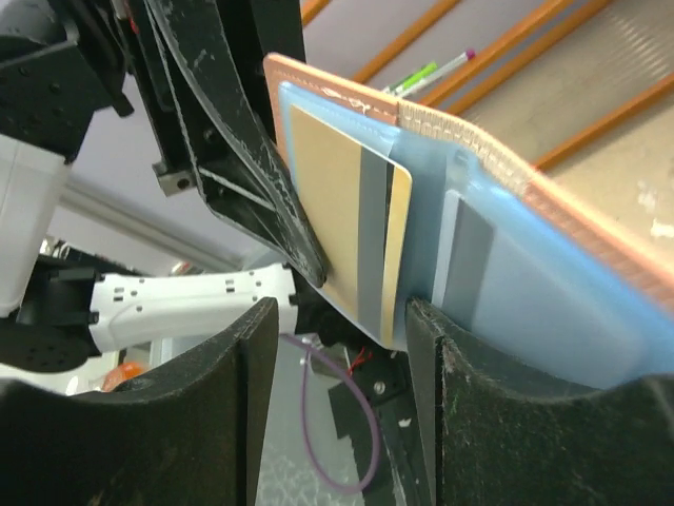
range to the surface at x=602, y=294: 8 centimetres
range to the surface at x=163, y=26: 14 centimetres
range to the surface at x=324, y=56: 54 centimetres
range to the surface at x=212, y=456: 7 centimetres
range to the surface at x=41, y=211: 28 centimetres
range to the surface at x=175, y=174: 20 centimetres
